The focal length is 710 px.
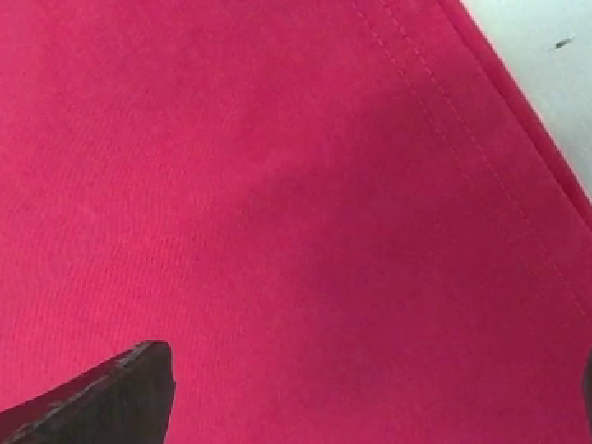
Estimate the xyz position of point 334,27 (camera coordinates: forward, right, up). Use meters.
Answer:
(0.202, 0.011, 0.055)

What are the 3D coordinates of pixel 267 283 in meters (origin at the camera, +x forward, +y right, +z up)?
(0.221, -0.009, -0.019)

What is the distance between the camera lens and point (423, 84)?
0.194 meters

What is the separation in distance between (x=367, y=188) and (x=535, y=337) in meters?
0.064

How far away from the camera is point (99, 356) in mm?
251

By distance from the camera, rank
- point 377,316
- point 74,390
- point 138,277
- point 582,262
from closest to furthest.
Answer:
point 74,390, point 582,262, point 377,316, point 138,277

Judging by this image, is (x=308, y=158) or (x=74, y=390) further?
(x=308, y=158)

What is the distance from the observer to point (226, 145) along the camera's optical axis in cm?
22.1

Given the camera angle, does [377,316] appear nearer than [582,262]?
No

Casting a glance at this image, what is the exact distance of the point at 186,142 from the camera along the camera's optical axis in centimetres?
22.6

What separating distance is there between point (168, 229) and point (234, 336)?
0.040 meters

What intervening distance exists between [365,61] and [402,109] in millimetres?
17

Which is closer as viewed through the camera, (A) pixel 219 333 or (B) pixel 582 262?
(B) pixel 582 262

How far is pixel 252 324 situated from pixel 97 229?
0.062 metres

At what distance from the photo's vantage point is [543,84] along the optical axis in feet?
0.601

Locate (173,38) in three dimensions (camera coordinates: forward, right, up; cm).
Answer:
(22.3, -3.6, 5.5)

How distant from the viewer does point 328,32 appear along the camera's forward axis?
203 millimetres

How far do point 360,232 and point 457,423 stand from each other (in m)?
0.064

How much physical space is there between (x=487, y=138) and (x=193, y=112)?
0.296 feet

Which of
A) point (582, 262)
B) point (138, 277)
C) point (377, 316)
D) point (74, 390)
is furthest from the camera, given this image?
point (138, 277)

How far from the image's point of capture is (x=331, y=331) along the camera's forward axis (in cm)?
21.5

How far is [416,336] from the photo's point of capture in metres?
0.205

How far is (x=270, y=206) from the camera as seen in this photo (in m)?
0.217
